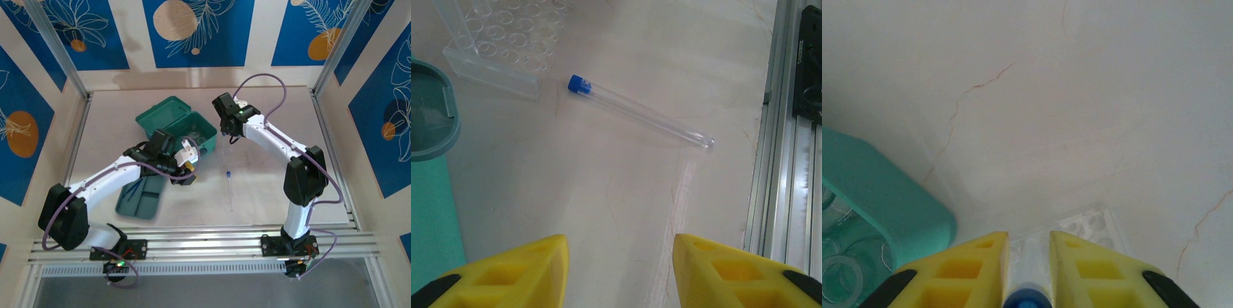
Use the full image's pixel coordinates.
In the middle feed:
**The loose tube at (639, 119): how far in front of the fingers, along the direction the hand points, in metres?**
0.183 m.

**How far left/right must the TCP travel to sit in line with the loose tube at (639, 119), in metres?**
Right 0.021 m.

